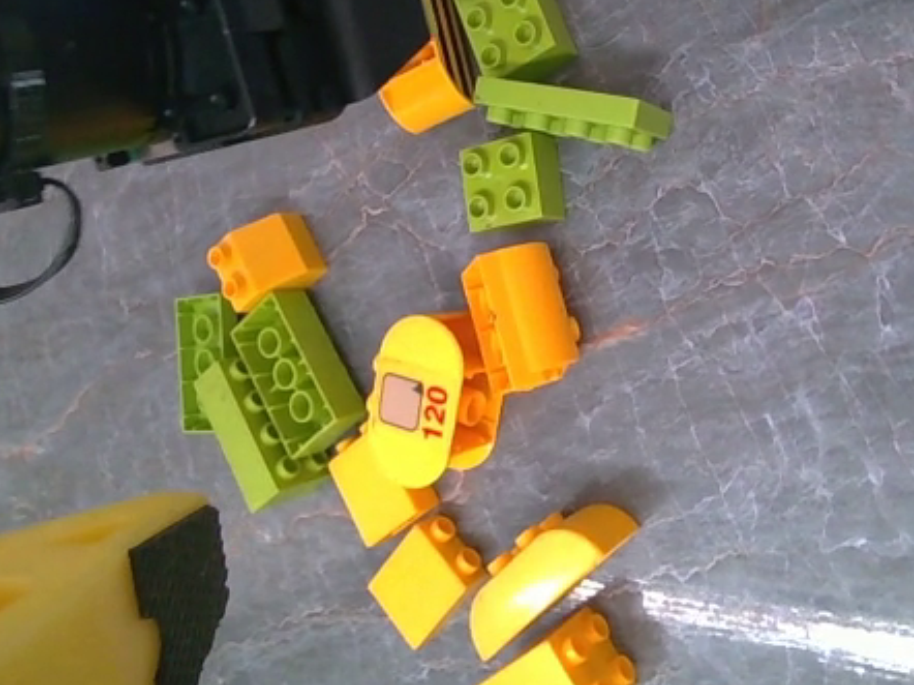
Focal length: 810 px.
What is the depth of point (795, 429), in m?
0.261
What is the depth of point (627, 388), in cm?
28.9
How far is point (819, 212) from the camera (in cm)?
26.0
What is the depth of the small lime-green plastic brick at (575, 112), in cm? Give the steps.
Real size ~ 6.9 cm
Edge pixels: (477, 95), (670, 130)
Apparent size = sqrt((670 - 477)**2 + (130 - 95)**2) = 196 px
Distance from the camera = focal length * real size / apparent size = 810 * 6.9 / 196 = 28.5 cm
